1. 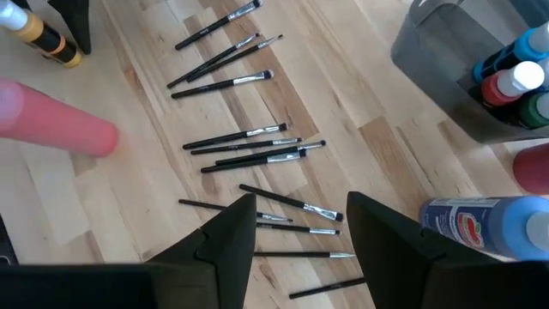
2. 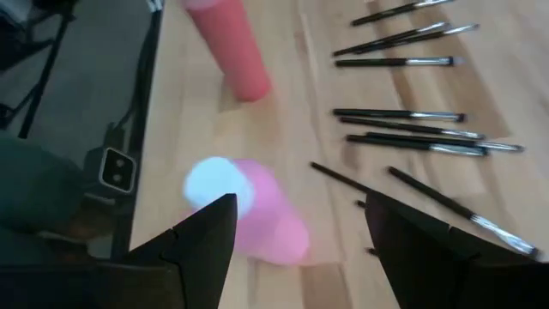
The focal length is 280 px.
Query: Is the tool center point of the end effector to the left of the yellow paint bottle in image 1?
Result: no
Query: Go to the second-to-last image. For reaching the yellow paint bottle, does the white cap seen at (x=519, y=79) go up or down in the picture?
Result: up
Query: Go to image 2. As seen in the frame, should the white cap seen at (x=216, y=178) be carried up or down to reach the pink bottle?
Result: up
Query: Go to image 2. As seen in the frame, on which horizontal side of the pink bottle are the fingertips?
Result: right
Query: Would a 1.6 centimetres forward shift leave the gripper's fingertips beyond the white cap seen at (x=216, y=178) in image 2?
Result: no
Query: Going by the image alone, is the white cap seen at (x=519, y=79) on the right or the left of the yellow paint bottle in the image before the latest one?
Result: right
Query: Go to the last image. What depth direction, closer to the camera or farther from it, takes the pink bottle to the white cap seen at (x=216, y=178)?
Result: closer
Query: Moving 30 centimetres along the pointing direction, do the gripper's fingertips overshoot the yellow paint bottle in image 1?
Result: yes
